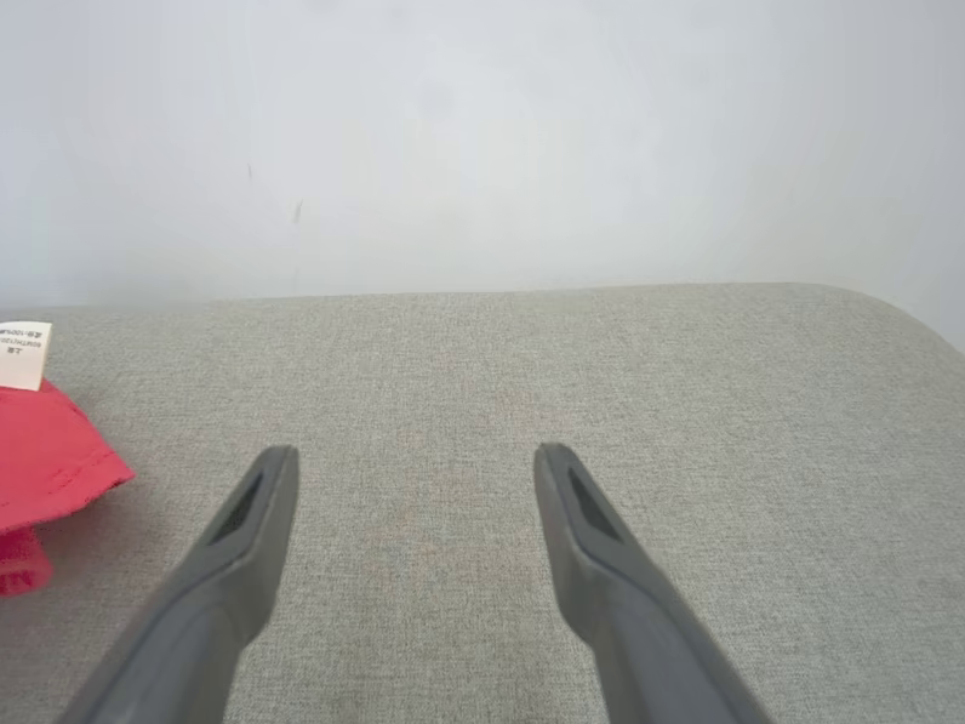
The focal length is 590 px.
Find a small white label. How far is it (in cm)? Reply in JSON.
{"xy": [13, 355], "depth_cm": 24.0}
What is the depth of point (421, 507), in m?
0.233
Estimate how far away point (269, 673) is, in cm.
18.7
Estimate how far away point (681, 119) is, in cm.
42.7
